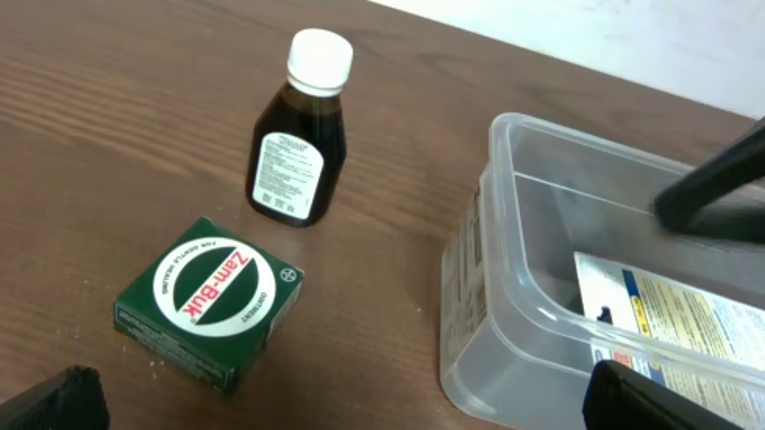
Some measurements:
<question>Ignoring how they appear in the image, which is smaller: the white cap at [320, 58] or the dark green Bayer box at [202, 308]?</question>
<answer>white cap</answer>
<question>Along the horizontal axis of the image, is the white cap at [320, 58] left or right of the dark green Bayer box at [202, 308]?</question>
<answer>right</answer>
<question>Toward the dark green Bayer box at [202, 308] in the image: is the white cap at [320, 58] moved up or down?</question>
<answer>down</answer>
